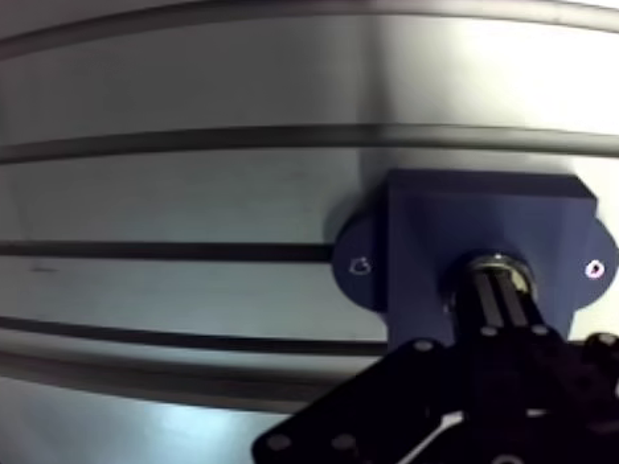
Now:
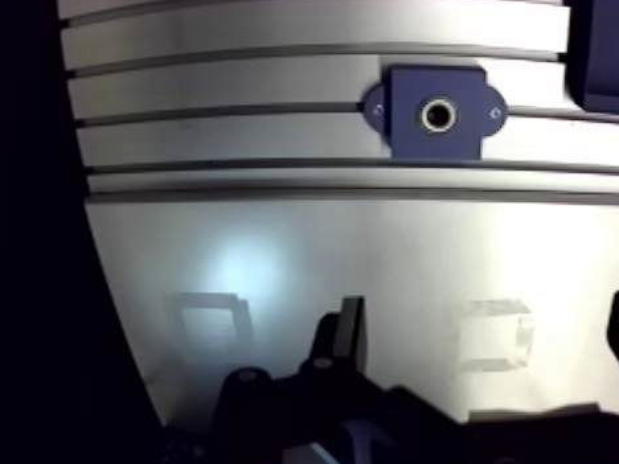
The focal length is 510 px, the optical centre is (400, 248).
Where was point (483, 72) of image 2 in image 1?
[590, 195]
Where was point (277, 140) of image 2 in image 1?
[180, 306]
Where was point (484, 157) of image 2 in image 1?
[571, 340]
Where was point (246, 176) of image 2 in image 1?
[142, 354]
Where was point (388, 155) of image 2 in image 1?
[383, 338]
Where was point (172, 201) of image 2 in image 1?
[40, 381]
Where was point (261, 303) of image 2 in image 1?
out of view
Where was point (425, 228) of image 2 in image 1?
hidden
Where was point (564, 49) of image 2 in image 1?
out of view
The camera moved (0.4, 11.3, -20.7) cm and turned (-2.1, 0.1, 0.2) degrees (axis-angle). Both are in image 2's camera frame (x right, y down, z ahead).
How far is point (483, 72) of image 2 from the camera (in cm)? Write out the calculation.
Same point in image 1: (590, 195)
Lens distortion: too large to triangulate
Depth ≈ 37.7 cm
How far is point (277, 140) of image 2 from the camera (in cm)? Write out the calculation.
Same point in image 1: (180, 306)
Lens distortion: too large to triangulate
Depth ≈ 42.9 cm
